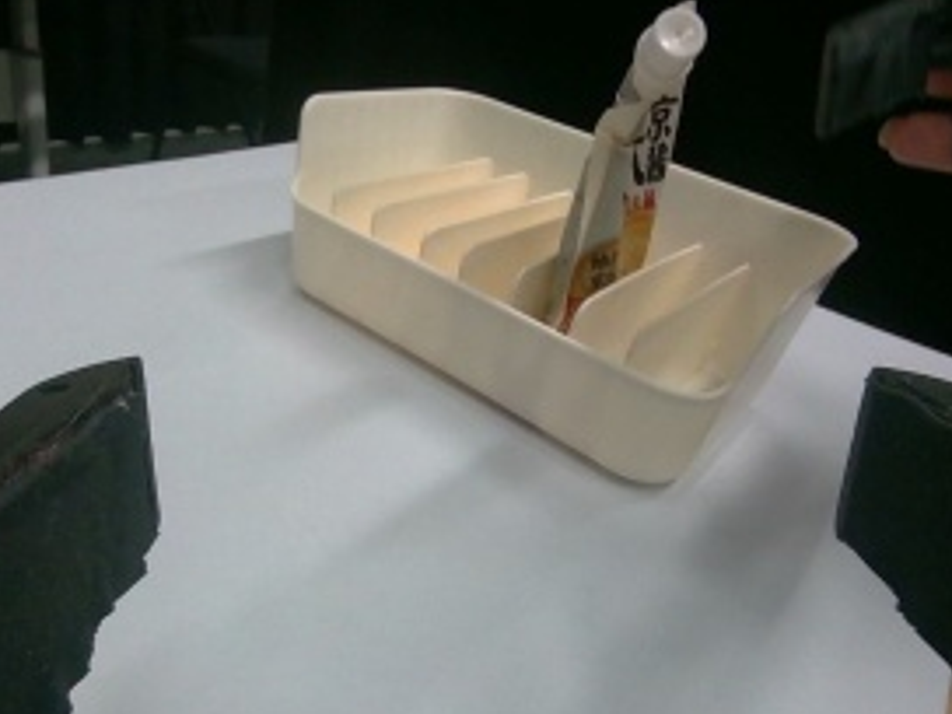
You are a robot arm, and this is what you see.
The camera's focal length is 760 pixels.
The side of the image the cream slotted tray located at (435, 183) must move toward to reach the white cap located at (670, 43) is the right.
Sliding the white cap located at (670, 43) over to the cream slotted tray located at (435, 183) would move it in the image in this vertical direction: down.
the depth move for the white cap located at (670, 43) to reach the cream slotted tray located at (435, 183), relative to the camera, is farther
